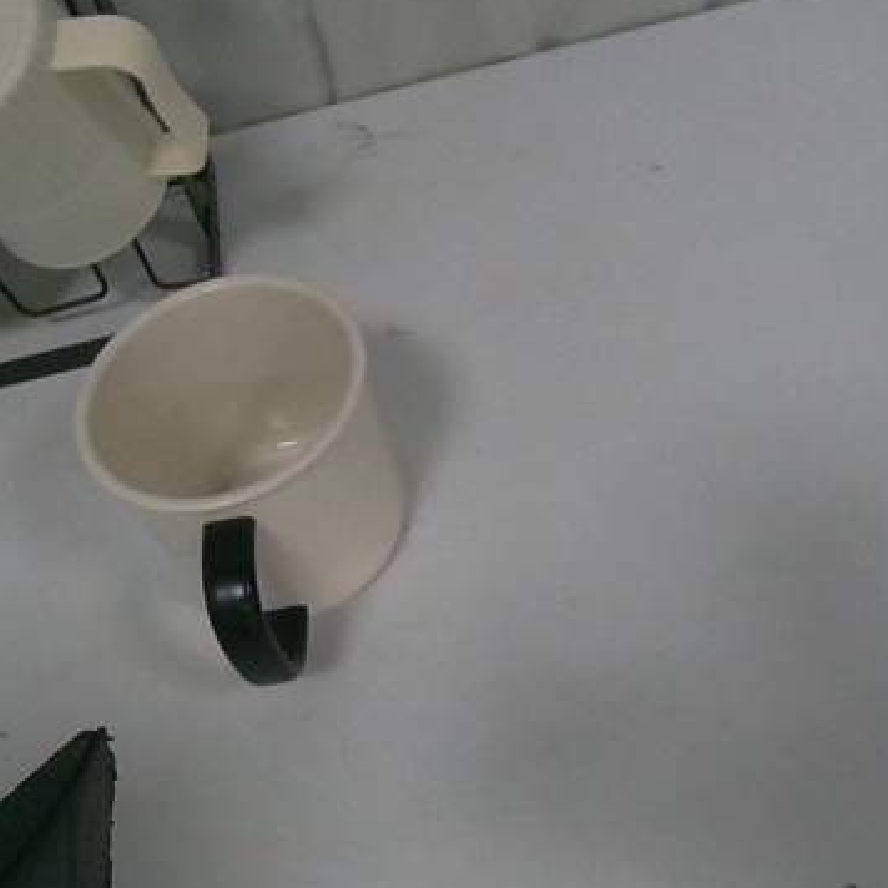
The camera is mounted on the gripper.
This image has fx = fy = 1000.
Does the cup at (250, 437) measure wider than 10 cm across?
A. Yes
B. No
B
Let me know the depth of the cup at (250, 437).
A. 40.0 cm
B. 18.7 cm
A
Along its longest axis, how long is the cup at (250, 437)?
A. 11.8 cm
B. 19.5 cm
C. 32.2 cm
A
